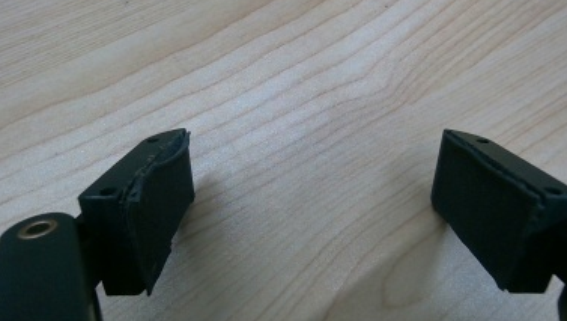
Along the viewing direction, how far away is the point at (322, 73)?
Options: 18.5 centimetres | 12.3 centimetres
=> 12.3 centimetres
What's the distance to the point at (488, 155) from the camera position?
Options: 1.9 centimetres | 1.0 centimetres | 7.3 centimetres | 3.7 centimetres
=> 7.3 centimetres
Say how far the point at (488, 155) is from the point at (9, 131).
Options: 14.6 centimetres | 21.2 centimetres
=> 14.6 centimetres
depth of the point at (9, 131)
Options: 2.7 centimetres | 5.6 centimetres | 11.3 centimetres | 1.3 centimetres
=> 11.3 centimetres
